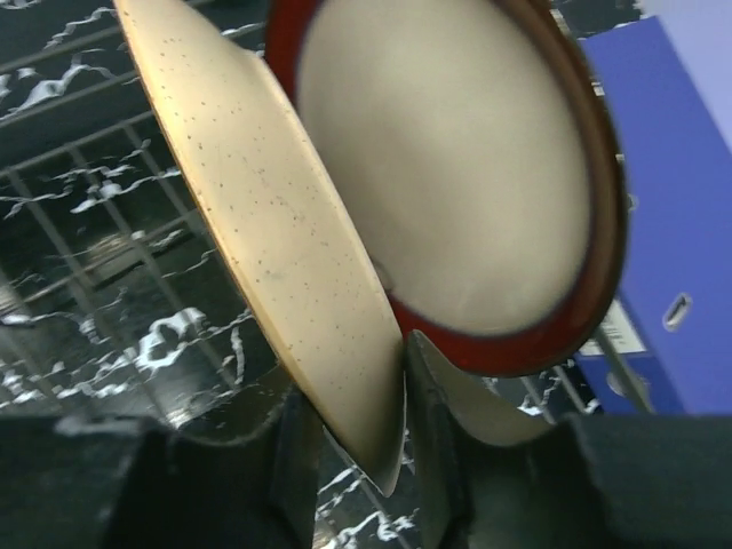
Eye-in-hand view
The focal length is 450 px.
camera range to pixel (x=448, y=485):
0.061 metres
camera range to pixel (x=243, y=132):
0.095 metres
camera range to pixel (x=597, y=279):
0.147 metres
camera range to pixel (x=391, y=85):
0.174 metres
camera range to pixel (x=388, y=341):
0.122 metres
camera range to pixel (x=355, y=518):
0.281 metres
